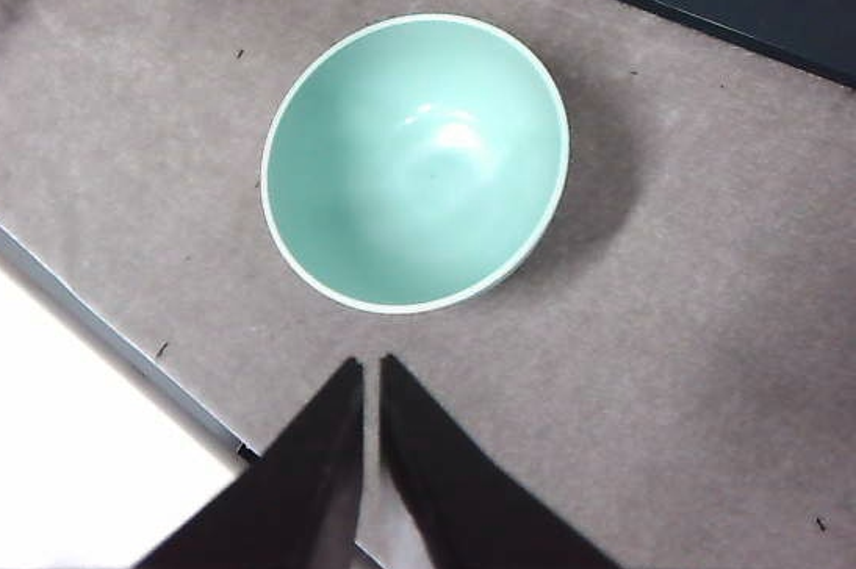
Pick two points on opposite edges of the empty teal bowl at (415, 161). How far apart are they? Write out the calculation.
True span: about 12.1 cm
Opposite edges: (262, 164), (567, 164)
Apparent span = 567 - 262 = 305 px
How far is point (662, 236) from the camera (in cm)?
28.0
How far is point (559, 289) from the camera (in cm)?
28.8
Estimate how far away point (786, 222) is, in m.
0.267
